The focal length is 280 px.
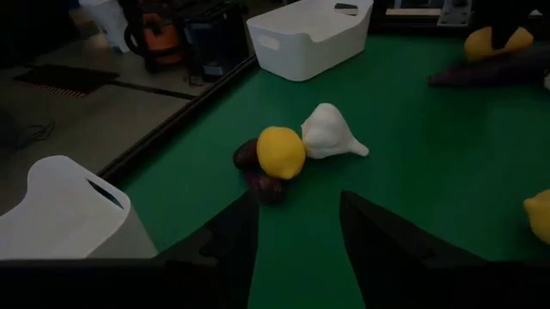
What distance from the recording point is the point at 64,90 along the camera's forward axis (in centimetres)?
266.9

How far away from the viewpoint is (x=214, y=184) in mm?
314

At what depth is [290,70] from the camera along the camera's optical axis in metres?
0.450

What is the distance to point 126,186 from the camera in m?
0.330

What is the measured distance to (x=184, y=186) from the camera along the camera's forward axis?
0.318m

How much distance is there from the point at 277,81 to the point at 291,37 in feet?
0.282

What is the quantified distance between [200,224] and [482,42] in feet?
1.420

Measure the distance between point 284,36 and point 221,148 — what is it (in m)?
0.195

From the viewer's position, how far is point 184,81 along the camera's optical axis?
2.460m

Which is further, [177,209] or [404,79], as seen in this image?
[404,79]

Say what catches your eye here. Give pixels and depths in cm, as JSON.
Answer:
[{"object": "yellow citrus", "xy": [281, 152], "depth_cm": 27.6}, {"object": "garlic bulb", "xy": [331, 136], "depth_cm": 28.7}]

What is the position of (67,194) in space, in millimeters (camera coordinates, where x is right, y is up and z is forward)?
(-196, -35, 258)

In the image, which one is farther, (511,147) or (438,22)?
(438,22)

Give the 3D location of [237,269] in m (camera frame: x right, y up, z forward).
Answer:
(-0.010, -0.029, 0.071)

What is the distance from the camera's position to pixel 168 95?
2.292m

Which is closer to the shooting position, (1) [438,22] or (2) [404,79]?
(2) [404,79]

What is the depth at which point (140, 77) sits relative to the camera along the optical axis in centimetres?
266.9

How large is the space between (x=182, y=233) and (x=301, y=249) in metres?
0.116
